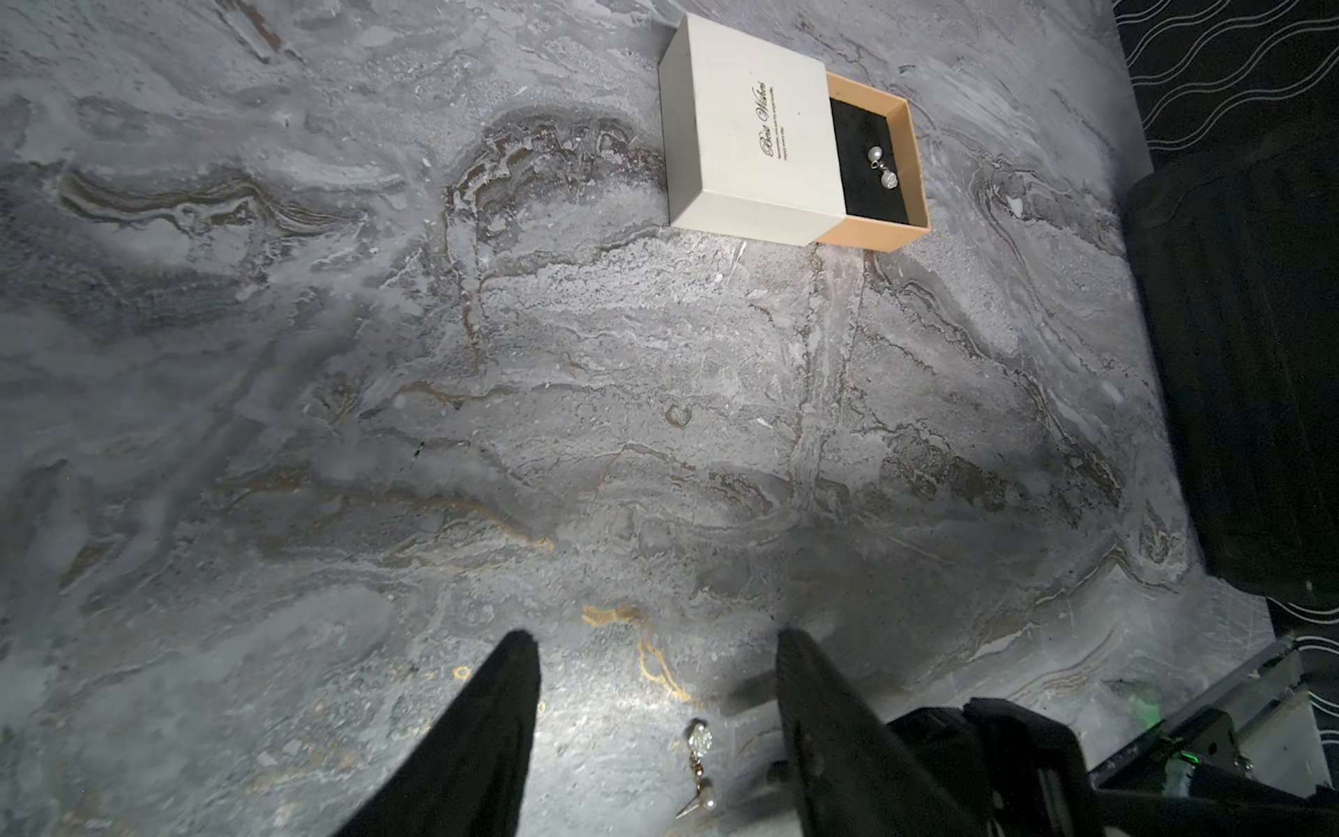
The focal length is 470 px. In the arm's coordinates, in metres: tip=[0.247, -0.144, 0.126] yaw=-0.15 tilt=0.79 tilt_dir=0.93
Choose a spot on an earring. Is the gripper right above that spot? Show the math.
Earring: pixel (876, 152)
Where the gripper would land: (543, 580)
Offset right in the image ≈ 0.190 m
Offset up in the image ≈ 0.231 m
Image right, in the arm's axes = (cos(yaw), sin(yaw)) = (cos(-0.15), sin(-0.15)) = (0.989, -0.149)
Image up, in the arm's axes = (-sin(yaw), cos(yaw)) = (0.149, 0.989)
Move = offset right * image right + offset up * image up = 0.190 * (0.989, -0.149) + 0.231 * (0.149, 0.989) = (0.222, 0.200) m
New position = tip + move = (0.247, -0.144) + (0.222, 0.200) = (0.469, 0.056) m
Distance to move = sqrt(0.222^2 + 0.200^2) = 0.299 m
Lined up (within 0.02 m)? 0.299 >= 0.02, so no
